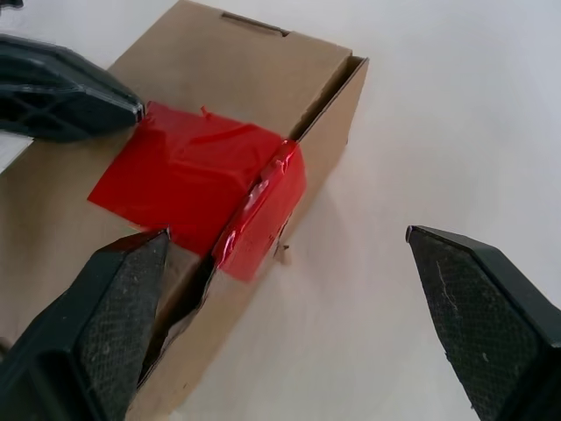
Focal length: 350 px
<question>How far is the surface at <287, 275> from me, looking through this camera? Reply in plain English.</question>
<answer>The camera sees the surface at <287, 275> at a depth of 15.6 centimeters.</answer>
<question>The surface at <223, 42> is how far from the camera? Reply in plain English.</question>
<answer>The estimated depth of the surface at <223, 42> from the camera is 13.8 centimeters.</answer>
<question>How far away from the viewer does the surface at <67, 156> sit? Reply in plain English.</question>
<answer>In this image, the depth of the surface at <67, 156> is roughly 12.5 centimeters.</answer>
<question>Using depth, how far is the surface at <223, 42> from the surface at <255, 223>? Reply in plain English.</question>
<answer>The vector from the surface at <223, 42> to the surface at <255, 223> has a length of 7.9 centimeters.</answer>
